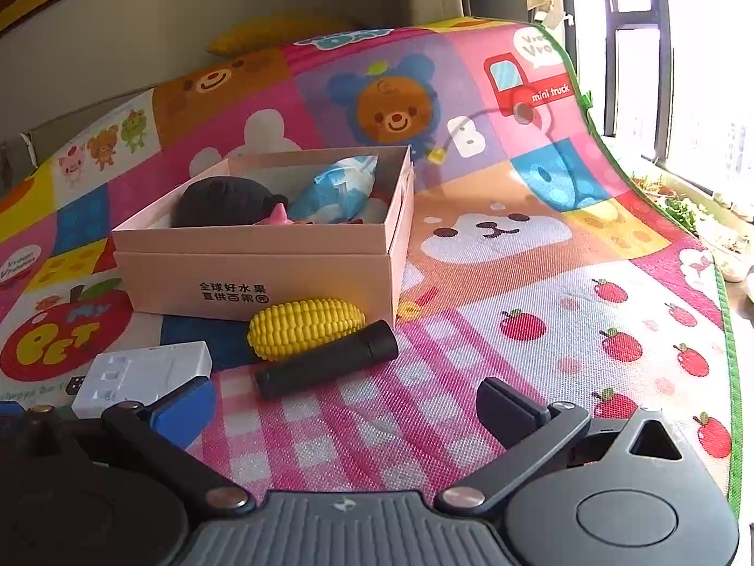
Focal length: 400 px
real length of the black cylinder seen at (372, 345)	74 mm.
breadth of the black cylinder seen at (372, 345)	18 mm.
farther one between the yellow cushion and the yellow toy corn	The yellow cushion.
